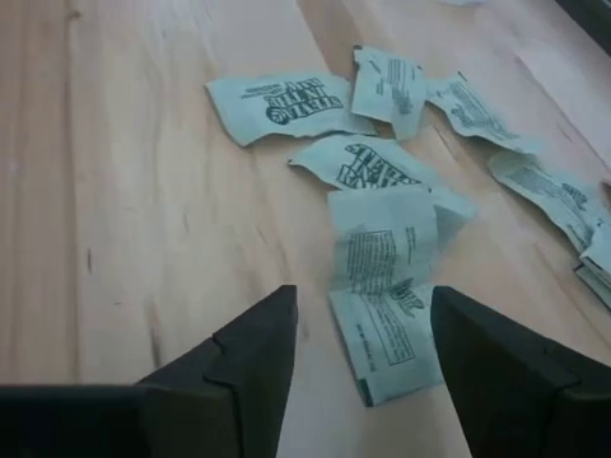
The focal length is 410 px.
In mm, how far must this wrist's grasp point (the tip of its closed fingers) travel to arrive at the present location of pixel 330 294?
12

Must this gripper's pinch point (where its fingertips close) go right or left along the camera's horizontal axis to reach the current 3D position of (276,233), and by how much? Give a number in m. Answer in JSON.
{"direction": "left", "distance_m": 0.024}

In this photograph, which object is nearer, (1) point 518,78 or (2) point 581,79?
(1) point 518,78

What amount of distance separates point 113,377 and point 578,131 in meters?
0.230

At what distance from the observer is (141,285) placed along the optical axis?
104mm

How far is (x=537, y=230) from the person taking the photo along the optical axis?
155 mm

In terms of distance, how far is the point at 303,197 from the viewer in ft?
0.435

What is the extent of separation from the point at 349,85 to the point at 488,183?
2.70 inches

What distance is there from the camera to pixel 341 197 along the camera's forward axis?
0.114m

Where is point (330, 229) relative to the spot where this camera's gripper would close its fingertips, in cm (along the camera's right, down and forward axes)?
(-0.8, -1.9, 2.0)

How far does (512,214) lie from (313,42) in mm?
110

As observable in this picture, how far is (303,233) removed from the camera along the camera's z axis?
125mm

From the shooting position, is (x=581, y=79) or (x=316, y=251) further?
(x=581, y=79)

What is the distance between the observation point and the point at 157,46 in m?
0.152

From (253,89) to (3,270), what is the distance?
9.4 centimetres

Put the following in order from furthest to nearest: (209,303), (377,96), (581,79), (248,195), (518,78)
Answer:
(581,79) > (518,78) > (377,96) > (248,195) > (209,303)

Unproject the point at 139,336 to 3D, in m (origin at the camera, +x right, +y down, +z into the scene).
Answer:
(-0.038, 0.025, 0.098)

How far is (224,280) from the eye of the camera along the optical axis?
0.111 metres

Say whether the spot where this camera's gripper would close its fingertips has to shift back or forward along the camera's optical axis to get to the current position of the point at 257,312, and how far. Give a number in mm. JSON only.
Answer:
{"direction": "back", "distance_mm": 20}

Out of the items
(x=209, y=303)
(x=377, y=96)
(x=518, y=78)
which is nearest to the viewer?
(x=209, y=303)

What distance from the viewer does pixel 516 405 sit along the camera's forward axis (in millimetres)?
67

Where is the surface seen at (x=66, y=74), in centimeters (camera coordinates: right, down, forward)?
(-7.5, -4.9, 13.4)

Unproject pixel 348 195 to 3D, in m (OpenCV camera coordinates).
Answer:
(0.012, -0.009, 0.114)

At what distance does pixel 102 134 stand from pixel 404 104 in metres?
0.107

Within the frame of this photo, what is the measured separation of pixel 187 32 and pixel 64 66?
4.7 centimetres

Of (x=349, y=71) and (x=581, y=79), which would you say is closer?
(x=349, y=71)

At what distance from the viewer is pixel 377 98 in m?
0.158
